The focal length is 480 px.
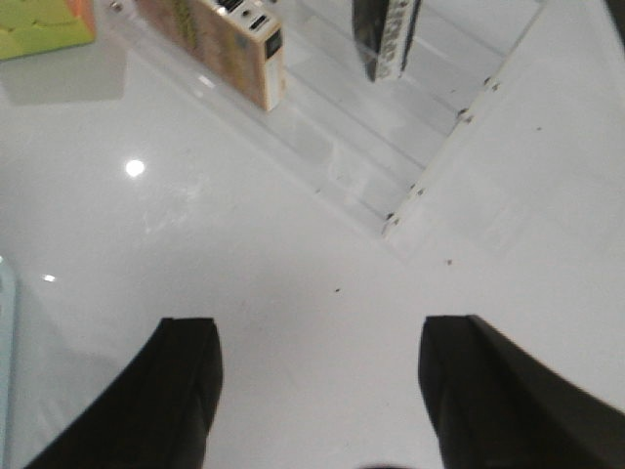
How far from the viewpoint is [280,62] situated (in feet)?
1.194

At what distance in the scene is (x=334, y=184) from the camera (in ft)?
1.272

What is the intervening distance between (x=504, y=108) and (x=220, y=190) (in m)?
0.252

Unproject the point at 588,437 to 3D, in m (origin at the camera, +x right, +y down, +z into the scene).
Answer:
(0.040, 0.031, 0.069)

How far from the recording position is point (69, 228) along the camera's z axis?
0.370 m

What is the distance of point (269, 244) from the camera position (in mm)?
368

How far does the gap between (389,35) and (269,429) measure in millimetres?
263

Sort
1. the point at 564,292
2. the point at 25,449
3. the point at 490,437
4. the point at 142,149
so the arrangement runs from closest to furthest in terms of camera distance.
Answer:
1. the point at 490,437
2. the point at 25,449
3. the point at 564,292
4. the point at 142,149

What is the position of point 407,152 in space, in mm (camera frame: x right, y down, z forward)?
(82, -58, 399)

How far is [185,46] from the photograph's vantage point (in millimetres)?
409

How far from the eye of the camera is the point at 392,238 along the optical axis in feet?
1.220

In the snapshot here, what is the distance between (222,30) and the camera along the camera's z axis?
0.345m

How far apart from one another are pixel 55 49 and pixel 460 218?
37.7 centimetres

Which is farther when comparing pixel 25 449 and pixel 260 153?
pixel 260 153

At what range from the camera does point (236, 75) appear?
1.264 feet

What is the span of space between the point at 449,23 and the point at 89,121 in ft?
1.089

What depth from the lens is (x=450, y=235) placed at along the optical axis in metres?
0.374

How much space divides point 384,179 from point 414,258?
69 millimetres

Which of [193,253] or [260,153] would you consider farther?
[260,153]

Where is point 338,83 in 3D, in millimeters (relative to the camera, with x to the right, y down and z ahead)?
(25, -122, 422)

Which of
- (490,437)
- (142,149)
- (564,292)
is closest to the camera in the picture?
(490,437)
